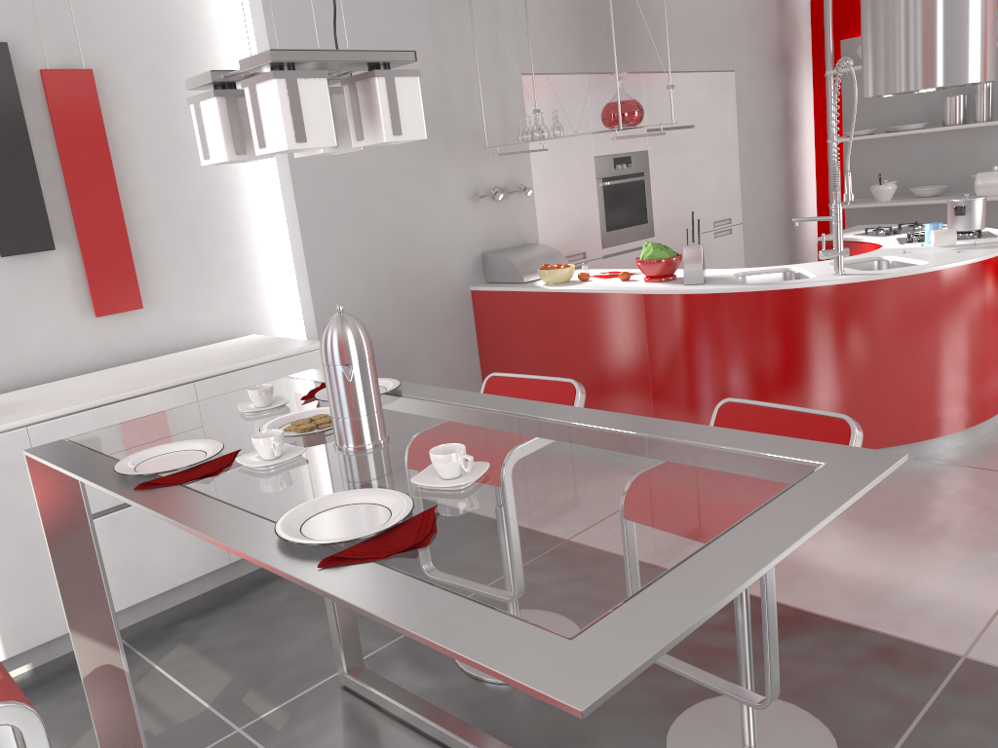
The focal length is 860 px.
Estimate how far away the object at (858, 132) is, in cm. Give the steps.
Edges: (843, 134), (876, 131)
Actual span ≈ 25.2 cm
Span in pixels = √((876 - 843)² + (134 - 131)²) = 33 px
Distance = focal length · actual span / span in pixels = 860 · 25.2 / 33 = 656.7 cm
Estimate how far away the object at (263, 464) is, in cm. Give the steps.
Edges: (238, 463), (303, 448)
Actual span ≈ 13.3 cm
Span in pixels = √((303 - 238)² + (463 - 448)²) = 67 px
Distance = focal length · actual span / span in pixels = 860 · 13.3 / 67 = 170.7 cm
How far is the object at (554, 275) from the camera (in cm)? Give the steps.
Edges: (537, 273), (574, 272)
Actual span ≈ 19.6 cm
Span in pixels = √((574 - 537)² + (273 - 272)²) = 37 px
Distance = focal length · actual span / span in pixels = 860 · 19.6 / 37 = 455.6 cm
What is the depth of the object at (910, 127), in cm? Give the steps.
Edges: (888, 129), (927, 125)
Actual span ≈ 29.3 cm
Span in pixels = √((927 - 888)² + (129 - 125)²) = 39 px
Distance = focal length · actual span / span in pixels = 860 · 29.3 / 39 = 646.1 cm
